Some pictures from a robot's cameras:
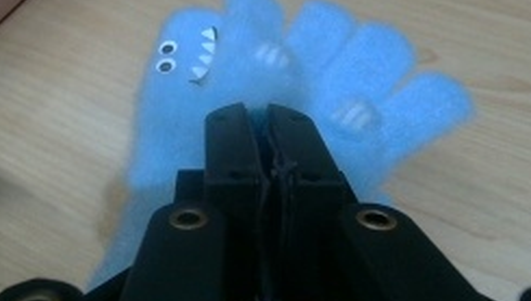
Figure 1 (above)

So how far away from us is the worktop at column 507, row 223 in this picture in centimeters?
22.5
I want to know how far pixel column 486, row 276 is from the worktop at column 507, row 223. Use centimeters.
2.8
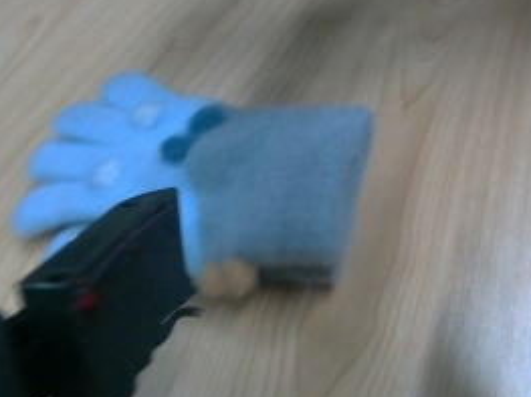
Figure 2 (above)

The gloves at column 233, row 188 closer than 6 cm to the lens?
no
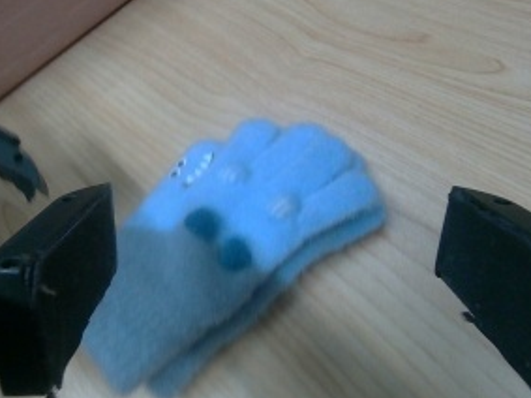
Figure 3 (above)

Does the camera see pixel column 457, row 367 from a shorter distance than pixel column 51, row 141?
yes
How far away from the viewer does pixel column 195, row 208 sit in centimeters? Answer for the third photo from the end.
7.4
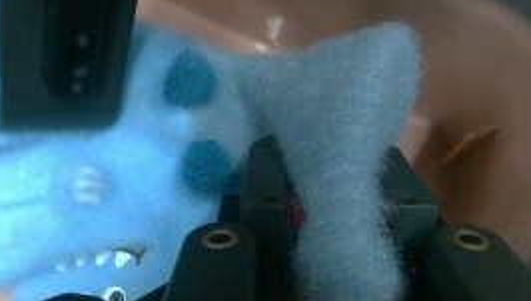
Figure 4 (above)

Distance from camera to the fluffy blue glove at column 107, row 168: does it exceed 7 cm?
yes
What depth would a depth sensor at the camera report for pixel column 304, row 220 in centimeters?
8.0
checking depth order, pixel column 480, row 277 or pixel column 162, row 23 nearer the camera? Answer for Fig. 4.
pixel column 480, row 277
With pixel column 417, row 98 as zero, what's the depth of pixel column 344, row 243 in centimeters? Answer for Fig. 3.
-4.1
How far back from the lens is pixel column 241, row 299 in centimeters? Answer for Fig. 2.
14.8
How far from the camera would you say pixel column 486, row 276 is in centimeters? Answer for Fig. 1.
21.2
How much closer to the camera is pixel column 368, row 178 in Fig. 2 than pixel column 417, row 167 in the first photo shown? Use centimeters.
7.2
